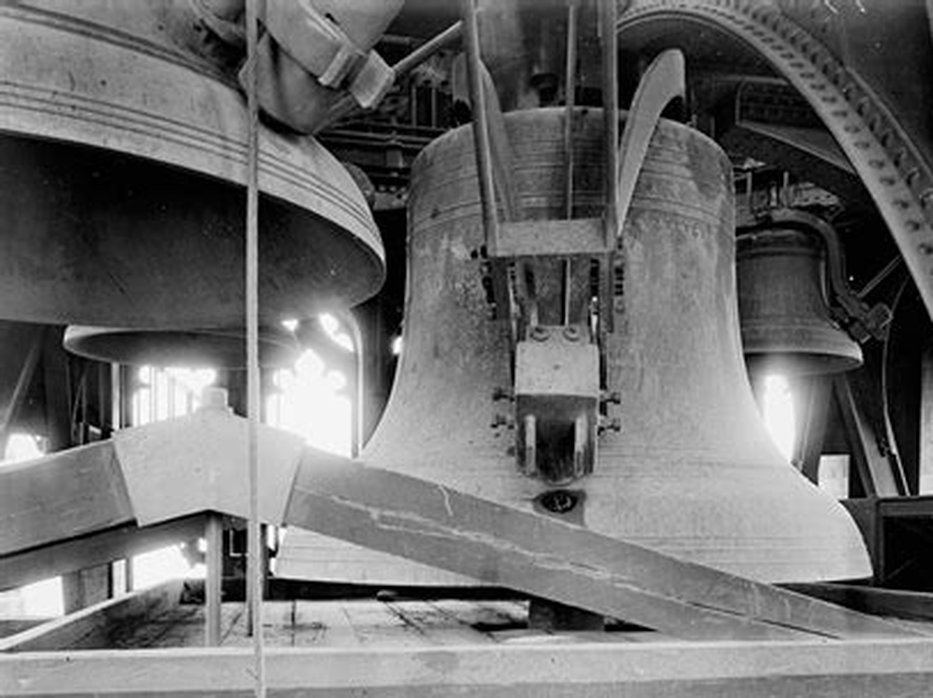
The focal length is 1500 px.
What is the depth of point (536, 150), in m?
5.843
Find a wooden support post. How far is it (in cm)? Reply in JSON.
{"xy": [214, 582], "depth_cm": 487.6}
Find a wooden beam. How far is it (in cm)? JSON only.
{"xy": [552, 556], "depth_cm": 483.3}
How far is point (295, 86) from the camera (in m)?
4.171
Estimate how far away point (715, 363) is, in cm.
599.3
